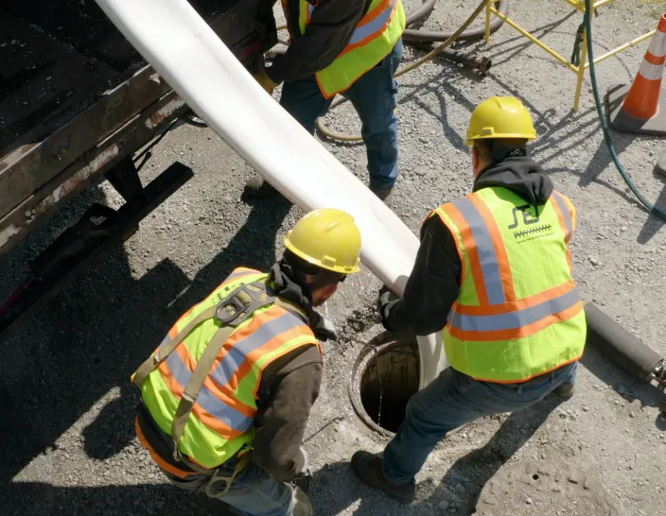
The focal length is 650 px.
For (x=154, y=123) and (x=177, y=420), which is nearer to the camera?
(x=177, y=420)

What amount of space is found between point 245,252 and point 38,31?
1.76 metres

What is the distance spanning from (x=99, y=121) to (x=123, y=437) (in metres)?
1.72

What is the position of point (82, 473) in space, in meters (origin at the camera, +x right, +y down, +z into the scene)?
(-1.34, 1.15, 3.45)

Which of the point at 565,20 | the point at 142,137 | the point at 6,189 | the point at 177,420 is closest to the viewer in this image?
the point at 177,420

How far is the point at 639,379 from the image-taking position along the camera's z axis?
3630 mm

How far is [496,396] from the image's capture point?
267 cm

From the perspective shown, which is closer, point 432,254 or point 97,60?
point 432,254

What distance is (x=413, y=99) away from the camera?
5.28 m

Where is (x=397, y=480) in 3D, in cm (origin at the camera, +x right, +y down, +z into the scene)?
(32, 110, 320)

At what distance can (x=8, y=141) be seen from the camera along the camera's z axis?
10.2 ft

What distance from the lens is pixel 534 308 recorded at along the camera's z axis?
96.9 inches

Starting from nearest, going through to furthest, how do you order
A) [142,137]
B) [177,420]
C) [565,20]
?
[177,420], [142,137], [565,20]

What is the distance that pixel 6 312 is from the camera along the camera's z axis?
3257 millimetres

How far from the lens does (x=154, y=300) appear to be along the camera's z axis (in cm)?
410

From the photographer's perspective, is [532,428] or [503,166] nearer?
[503,166]

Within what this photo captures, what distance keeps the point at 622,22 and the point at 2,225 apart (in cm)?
544

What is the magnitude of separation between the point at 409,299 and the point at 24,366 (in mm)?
2569

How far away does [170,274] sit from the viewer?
4.21m

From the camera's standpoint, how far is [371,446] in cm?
355

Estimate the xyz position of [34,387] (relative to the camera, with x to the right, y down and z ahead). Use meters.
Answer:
(-1.75, 0.76, 3.80)

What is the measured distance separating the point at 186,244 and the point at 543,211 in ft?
8.49

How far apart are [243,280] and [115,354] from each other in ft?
5.88
